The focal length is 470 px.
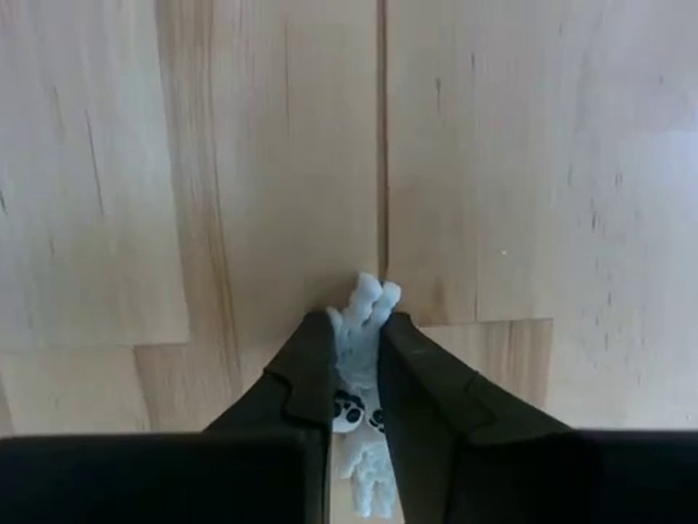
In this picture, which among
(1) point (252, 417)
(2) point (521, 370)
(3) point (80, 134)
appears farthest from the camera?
(2) point (521, 370)

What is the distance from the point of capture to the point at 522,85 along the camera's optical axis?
104 millimetres

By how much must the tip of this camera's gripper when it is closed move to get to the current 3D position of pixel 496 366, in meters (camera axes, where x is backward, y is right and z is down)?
(-0.010, 0.032, 0.007)

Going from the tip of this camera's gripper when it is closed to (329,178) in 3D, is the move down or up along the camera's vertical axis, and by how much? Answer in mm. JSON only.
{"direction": "up", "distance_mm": 36}

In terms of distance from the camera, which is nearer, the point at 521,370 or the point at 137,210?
the point at 137,210

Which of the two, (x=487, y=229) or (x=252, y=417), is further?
(x=487, y=229)

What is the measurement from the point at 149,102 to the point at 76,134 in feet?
0.053

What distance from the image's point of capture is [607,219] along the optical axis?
114mm

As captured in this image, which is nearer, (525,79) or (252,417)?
(252,417)

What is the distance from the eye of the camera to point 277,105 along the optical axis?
0.097 m

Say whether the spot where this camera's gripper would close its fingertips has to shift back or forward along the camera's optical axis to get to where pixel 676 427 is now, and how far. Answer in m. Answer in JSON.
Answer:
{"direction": "forward", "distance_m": 0.022}

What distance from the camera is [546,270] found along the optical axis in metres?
0.115

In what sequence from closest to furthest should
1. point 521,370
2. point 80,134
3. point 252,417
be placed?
1. point 252,417
2. point 80,134
3. point 521,370

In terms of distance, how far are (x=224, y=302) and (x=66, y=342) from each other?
37mm

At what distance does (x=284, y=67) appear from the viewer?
0.315 ft

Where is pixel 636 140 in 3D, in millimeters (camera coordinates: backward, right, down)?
(-111, 65, -28)

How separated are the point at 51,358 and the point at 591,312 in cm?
12.8

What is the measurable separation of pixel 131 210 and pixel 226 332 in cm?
3.4

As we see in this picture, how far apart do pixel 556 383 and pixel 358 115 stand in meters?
0.083

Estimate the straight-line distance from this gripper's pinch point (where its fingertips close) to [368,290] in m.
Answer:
0.013

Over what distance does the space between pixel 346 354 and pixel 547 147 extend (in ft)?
0.209

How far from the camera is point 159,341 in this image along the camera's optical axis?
106 millimetres

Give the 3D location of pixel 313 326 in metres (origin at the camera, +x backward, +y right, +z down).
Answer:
(-0.097, -0.007, 0.013)

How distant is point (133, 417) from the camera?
0.109 meters

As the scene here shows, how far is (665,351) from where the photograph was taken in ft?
0.412

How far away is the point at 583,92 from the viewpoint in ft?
0.348

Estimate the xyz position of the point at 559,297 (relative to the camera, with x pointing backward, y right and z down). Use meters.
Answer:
(-0.117, 0.051, 0.009)
